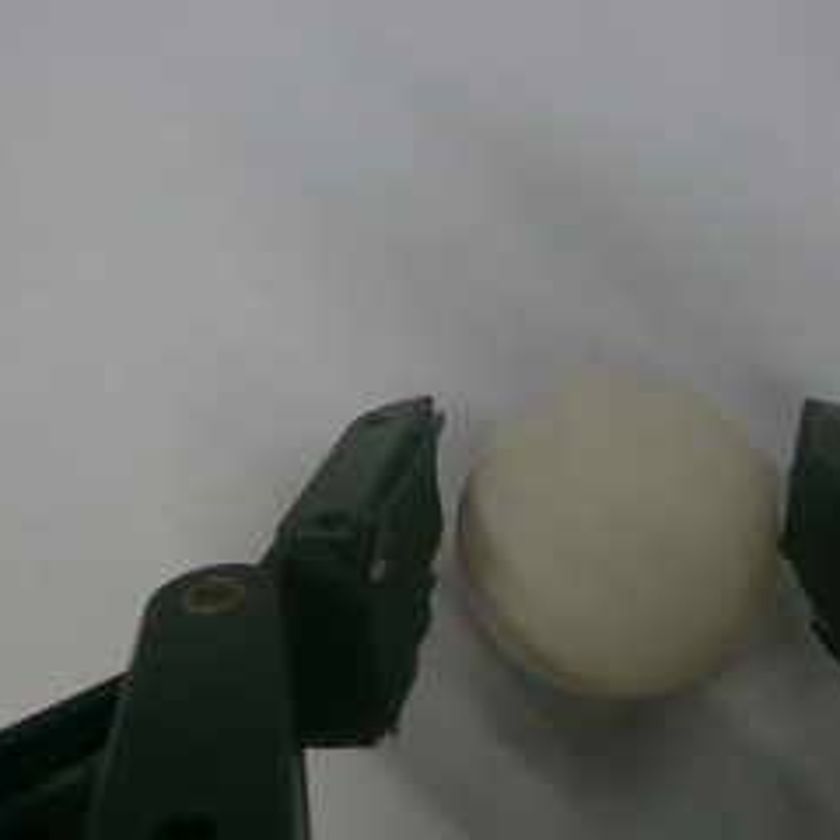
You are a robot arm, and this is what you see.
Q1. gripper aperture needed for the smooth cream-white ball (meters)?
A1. 0.033

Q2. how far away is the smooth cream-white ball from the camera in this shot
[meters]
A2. 0.077

